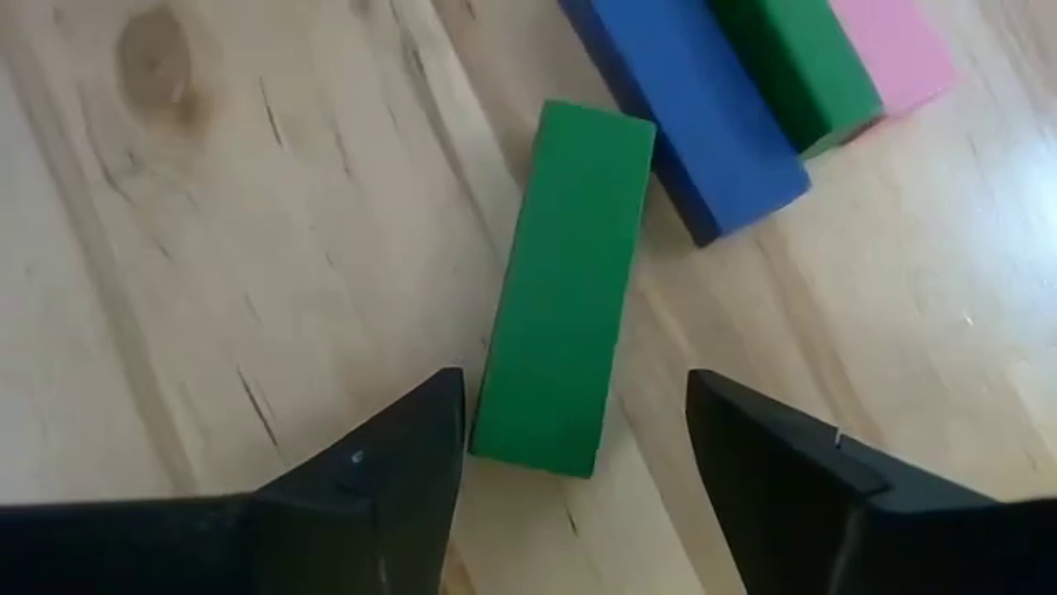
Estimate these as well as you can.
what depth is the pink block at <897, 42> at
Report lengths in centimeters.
11.6 cm.
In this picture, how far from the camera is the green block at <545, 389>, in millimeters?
104 mm.
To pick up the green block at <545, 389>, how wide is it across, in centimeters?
2.4 cm.
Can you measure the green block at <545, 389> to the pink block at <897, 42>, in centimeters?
10.7 cm.
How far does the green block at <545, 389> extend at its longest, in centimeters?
7.3 cm.
